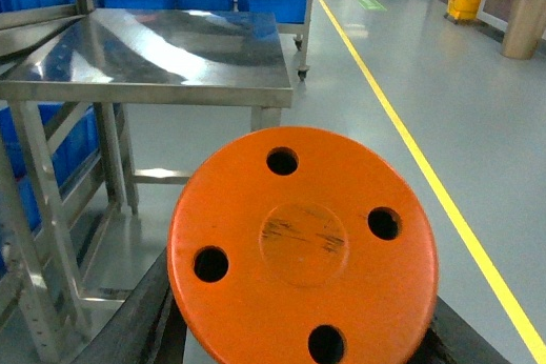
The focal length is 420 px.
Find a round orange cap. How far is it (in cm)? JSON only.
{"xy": [302, 255], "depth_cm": 6.7}
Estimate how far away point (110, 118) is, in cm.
141.7
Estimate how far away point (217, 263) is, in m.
0.070
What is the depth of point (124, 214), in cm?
168.2
